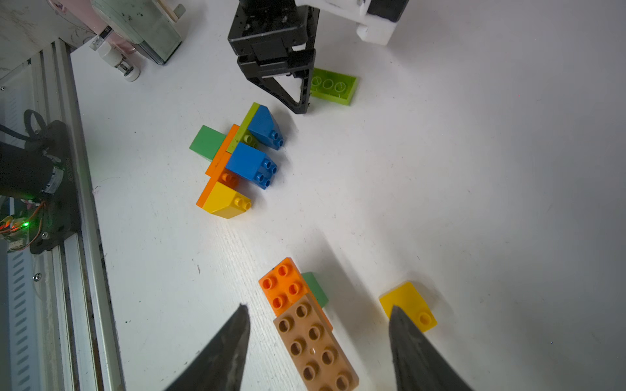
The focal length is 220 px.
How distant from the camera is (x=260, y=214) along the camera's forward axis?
10.00 inches

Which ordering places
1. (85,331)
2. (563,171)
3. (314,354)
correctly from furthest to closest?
(85,331), (563,171), (314,354)

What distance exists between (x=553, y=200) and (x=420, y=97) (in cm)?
15.4

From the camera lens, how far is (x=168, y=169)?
0.301 metres

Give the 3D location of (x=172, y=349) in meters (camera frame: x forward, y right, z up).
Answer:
(0.234, -0.152, -0.155)

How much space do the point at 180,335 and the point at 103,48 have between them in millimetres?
408

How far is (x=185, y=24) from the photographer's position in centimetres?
38.0

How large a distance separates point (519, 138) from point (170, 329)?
411mm

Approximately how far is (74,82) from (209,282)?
47.6 centimetres

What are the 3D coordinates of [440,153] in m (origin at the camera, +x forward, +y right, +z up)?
(0.231, 0.133, 0.040)

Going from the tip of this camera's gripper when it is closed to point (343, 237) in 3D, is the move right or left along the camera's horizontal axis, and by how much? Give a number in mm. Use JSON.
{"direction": "right", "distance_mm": 30}

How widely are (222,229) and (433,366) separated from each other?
0.794 ft

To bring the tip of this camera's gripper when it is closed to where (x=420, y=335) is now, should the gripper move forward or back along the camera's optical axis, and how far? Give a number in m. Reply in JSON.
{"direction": "back", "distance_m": 0.020}

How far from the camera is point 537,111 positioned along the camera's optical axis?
22.4 centimetres

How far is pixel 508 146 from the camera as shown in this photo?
220 millimetres

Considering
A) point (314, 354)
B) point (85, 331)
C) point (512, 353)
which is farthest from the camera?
point (85, 331)

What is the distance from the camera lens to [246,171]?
0.776 ft

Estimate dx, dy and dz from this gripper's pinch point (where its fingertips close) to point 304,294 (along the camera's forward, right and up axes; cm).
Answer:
(8.1, -0.8, -2.4)

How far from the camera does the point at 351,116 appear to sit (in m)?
0.263

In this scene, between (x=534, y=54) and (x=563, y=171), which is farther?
(x=534, y=54)

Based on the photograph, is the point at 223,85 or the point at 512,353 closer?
the point at 512,353

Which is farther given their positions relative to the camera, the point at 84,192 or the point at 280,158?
the point at 84,192

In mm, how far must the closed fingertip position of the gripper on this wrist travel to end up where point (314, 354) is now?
80

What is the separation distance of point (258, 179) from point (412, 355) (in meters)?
0.199

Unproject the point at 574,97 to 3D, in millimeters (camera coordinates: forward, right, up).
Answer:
(220, 262, 91)

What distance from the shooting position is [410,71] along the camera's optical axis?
264 millimetres

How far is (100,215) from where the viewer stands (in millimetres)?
304
